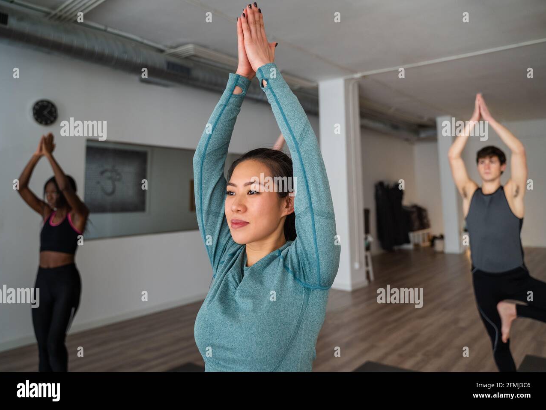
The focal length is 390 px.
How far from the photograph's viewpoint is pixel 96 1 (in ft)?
9.70

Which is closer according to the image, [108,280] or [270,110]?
[108,280]

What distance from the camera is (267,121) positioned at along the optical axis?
514cm

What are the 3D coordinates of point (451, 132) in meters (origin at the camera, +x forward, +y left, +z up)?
(3.98, -1.80, 0.73)

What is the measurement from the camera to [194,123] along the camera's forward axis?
4759 mm

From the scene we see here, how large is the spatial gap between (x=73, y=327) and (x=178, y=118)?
2465 millimetres

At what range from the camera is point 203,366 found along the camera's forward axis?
9.69 feet

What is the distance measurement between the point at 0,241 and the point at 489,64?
4.92 metres

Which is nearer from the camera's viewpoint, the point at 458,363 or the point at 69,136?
the point at 458,363

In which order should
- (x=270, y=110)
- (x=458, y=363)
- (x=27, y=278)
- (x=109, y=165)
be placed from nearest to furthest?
1. (x=458, y=363)
2. (x=27, y=278)
3. (x=109, y=165)
4. (x=270, y=110)

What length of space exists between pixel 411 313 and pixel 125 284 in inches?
121

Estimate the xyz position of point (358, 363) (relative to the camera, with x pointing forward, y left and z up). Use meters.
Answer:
(2.94, -0.63, -1.18)

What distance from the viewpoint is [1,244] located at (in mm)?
3357

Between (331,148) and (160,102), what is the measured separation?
7.40ft

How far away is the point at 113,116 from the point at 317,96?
282cm

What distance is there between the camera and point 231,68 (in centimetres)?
447

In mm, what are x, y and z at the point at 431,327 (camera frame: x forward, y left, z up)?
(3718, -1493, -1156)

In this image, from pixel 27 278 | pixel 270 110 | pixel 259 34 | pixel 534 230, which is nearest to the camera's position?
pixel 259 34

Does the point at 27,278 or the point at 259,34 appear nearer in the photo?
the point at 259,34

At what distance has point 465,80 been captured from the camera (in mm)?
4778

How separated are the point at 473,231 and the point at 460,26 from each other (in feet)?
6.90

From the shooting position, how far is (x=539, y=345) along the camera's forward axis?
2917 millimetres

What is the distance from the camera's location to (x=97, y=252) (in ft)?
13.1
